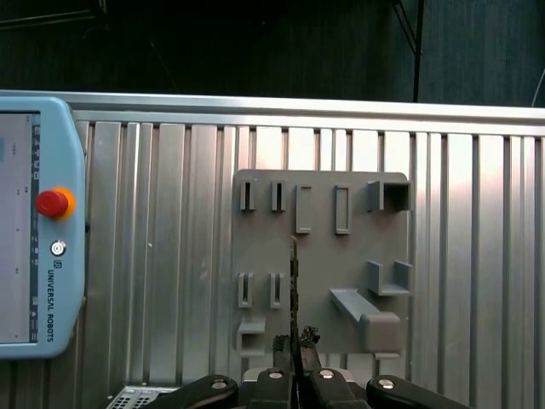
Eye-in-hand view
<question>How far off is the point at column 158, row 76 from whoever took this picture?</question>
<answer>124.0 cm.</answer>
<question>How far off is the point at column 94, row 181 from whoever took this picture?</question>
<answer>40.8 cm.</answer>
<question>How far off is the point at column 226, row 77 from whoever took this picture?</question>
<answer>124.4 cm.</answer>
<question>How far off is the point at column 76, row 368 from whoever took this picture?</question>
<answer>40.2 cm.</answer>
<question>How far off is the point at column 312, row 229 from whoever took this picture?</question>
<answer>40.3 cm.</answer>
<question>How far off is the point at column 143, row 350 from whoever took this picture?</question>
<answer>40.3 cm.</answer>
